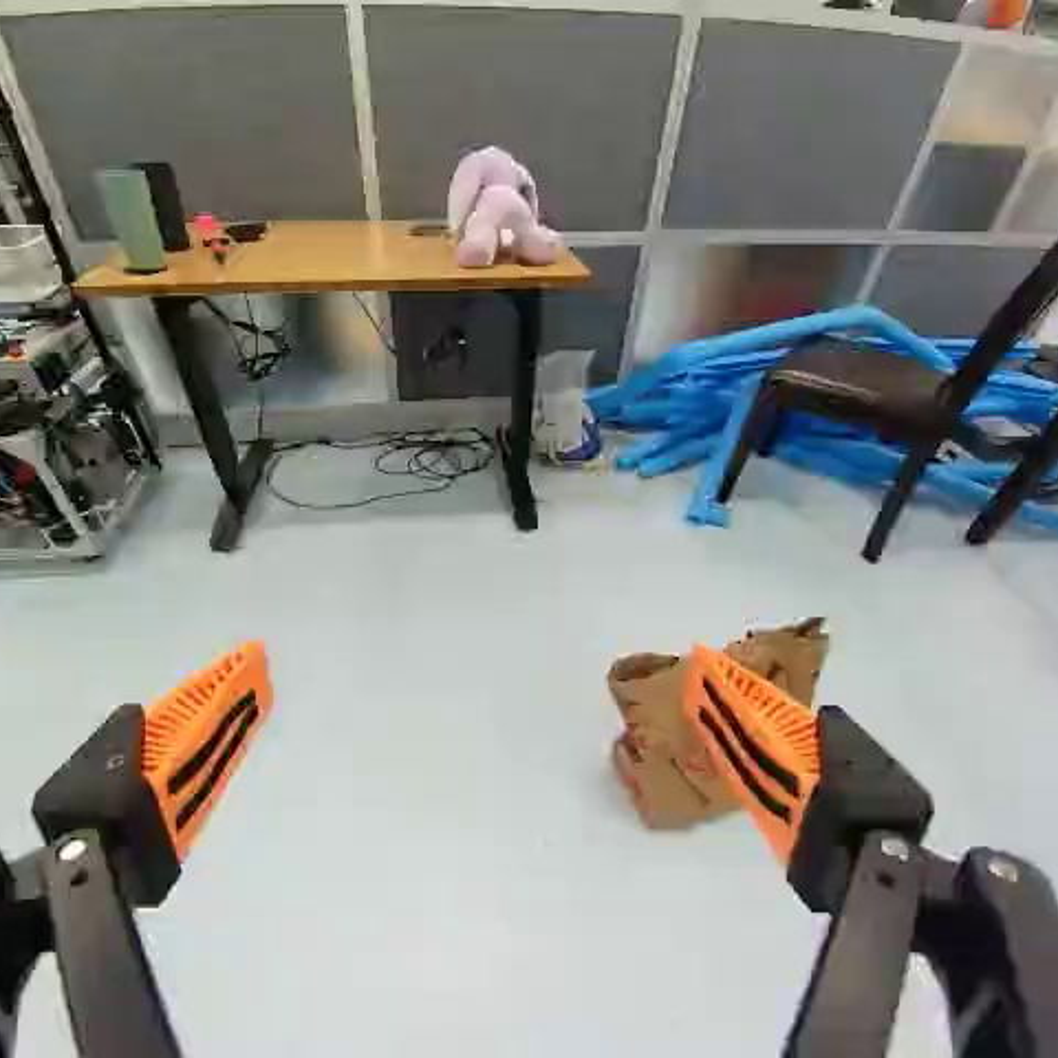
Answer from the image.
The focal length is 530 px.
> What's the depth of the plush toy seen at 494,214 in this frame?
111.4 centimeters.
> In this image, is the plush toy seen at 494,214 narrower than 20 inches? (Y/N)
Y.
